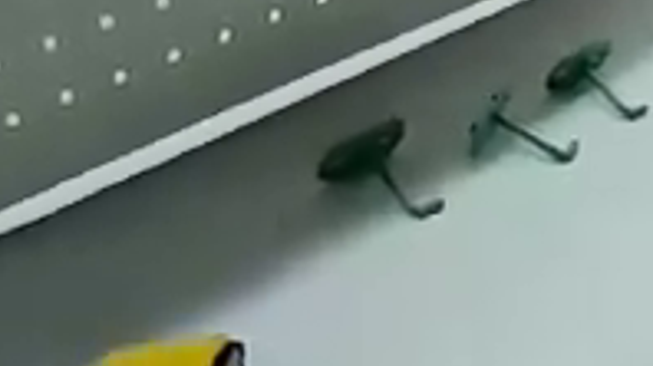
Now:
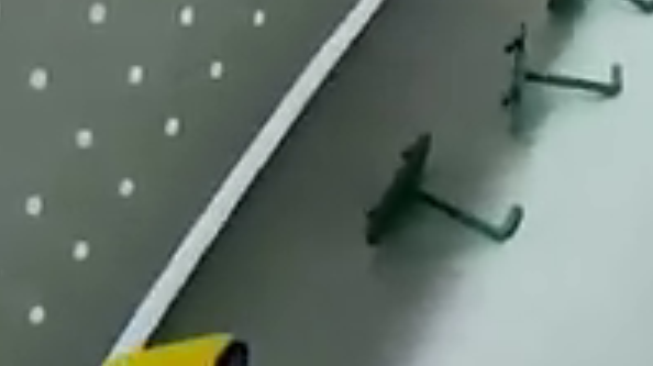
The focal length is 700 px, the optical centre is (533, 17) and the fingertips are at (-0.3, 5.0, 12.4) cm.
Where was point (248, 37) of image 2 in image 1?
[262, 25]
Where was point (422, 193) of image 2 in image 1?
[380, 165]
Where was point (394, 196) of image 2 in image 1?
[355, 155]
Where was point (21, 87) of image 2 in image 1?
out of view
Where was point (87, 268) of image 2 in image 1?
[69, 113]
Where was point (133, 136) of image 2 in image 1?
[141, 45]
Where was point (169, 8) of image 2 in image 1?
out of view
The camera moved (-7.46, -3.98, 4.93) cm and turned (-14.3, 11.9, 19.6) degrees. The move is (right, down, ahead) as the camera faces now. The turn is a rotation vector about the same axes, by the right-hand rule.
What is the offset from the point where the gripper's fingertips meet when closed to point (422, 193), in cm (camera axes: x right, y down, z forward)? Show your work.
Same point in image 1: (380, 165)
Lens distortion: small
Without the rotation = (380, 165) rotated by (14.3, -11.9, -19.6) degrees = (260, 64)
Disparity in x = 260 - 422 = -162 px
Pixels from centre = 260 - 533 = -273 px
Depth = (focal length * move right - pixels from centre * move ahead) / disparity = (700 * (-7.46) - (-273) * 4.93) / (-162) = (-5222 - (-1345.89)) / (-162) = -3876.11 / (-162) = 23.9 cm
Right of the camera: about -3.9 cm
Down from the camera: about 6.2 cm
From the fingertips = (right, down, depth) - fingertips = (-3.9, 6.2, 23.9) - (-0.3, 5.0, 12.4) = (-3.6, 1.2, 11.5) cm
Is that point where the fingertips would close? no
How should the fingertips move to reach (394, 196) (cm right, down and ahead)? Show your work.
Same point in image 1: (355, 155)
Lens distortion: small
Without the rotation = (355, 155) rotated by (14.3, -11.9, -19.6) degrees = (230, 64)
Disparity in x = 230 - 394 = -164 px
Pixels from centre = 230 - 533 = -303 px
Depth = (focal length * move right - pixels from centre * move ahead) / disparity = (700 * (-7.46) - (-303) * 4.93) / (-164) = (-5222 - (-1493.79)) / (-164) = -3728.21 / (-164) = 22.7 cm
Right of the camera: about -4.7 cm
Down from the camera: about 6.0 cm
From the fingertips = (right, down, depth) - fingertips = (-4.7, 6.0, 22.7) - (-0.3, 5.0, 12.4) = (-4.4, 1.0, 10.3) cm
Is that point where the fingertips would close? no
